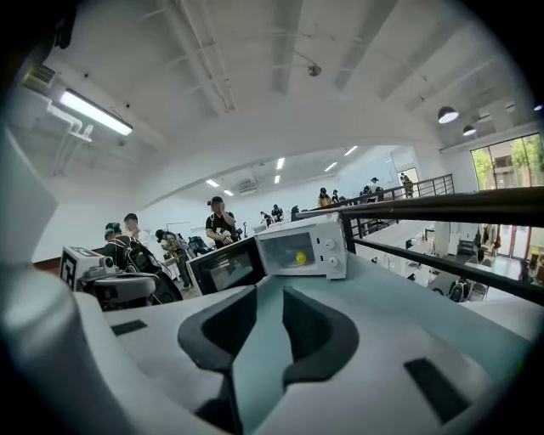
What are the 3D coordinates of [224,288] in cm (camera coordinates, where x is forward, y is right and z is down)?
(50.2, -20.6, 29.5)

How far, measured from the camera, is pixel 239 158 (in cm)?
223.9

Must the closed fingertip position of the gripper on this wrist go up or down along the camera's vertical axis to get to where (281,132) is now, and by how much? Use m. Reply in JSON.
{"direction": "up", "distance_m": 1.776}

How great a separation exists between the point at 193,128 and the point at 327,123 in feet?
9.373

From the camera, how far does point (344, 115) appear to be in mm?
2247

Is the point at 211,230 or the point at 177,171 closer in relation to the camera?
the point at 211,230

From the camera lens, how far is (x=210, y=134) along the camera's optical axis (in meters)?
2.145

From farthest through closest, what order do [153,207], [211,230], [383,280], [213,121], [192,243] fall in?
[192,243] → [153,207] → [213,121] → [211,230] → [383,280]

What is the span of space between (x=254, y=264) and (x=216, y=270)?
215 millimetres

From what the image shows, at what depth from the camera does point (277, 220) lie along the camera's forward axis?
489.4cm

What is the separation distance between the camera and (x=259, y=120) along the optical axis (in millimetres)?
2167

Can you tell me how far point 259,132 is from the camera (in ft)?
7.222

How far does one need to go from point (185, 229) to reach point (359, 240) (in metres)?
4.711

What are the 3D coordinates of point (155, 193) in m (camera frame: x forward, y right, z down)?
(2.207, -2.541, -0.599)

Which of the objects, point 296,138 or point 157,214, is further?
point 157,214

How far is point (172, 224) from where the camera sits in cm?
332.9

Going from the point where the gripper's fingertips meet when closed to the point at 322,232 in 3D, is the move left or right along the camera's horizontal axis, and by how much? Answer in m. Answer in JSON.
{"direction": "right", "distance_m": 0.198}

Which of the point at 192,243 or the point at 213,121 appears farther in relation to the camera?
the point at 192,243

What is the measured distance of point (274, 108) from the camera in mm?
2149

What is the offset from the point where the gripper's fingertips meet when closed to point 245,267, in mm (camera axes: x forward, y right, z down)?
(504, -128, 179)

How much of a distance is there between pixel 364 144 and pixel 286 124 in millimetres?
1873

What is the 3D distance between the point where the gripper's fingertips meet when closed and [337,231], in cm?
40.3

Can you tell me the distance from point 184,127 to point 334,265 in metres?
3.371

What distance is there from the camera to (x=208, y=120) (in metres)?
2.092

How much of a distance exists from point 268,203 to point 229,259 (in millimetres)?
5829

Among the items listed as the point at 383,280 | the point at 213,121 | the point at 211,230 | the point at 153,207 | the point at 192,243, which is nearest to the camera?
the point at 383,280

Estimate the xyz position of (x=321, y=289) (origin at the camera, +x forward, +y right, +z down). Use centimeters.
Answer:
(45.1, 19.4, 27.0)
